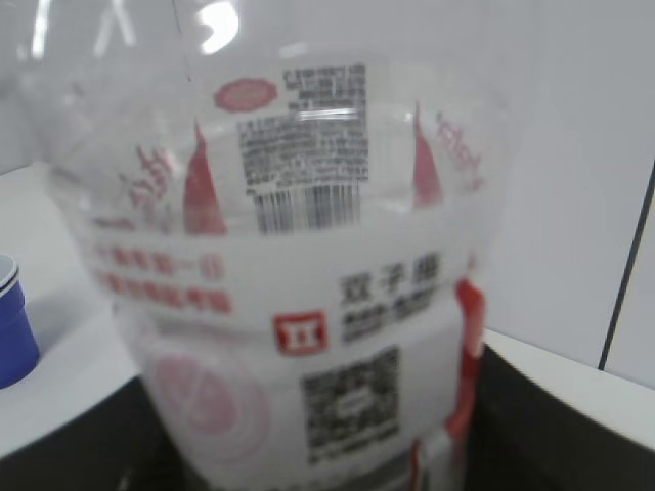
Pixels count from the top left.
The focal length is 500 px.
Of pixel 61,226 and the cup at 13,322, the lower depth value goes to the cup at 13,322.
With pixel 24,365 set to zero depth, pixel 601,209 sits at -7.4 centimeters.
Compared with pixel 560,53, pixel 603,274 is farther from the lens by 4.5 centimeters.
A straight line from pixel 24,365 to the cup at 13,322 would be 3.8 centimeters long.
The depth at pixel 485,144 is 32.8 centimeters.
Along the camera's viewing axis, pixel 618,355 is 35.3 centimeters out.
